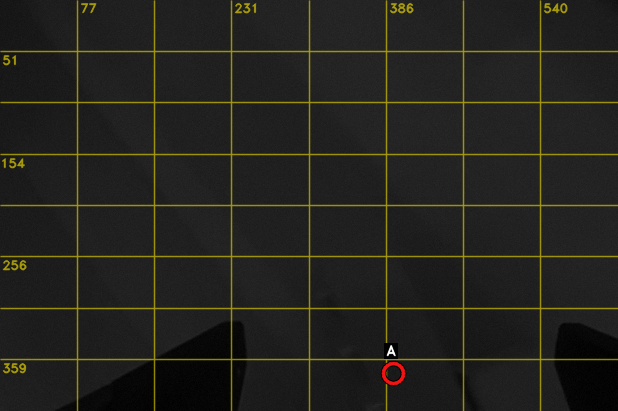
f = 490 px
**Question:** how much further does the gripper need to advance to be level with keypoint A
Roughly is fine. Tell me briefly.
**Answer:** Looks like 0.01 m.

